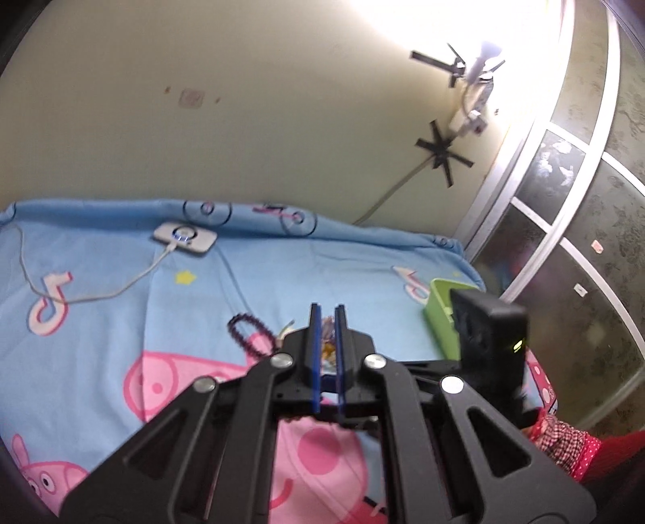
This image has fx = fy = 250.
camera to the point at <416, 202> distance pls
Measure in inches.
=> Close to 22.2 in.
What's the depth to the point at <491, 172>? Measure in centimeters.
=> Around 59.4 cm.
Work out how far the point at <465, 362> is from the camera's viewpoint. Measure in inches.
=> About 6.2 in from the camera.
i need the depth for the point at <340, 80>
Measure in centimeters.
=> Approximately 31.9 cm.
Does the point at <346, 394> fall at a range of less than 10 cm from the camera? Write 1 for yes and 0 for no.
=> 1
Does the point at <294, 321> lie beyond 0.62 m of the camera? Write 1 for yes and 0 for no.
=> 0
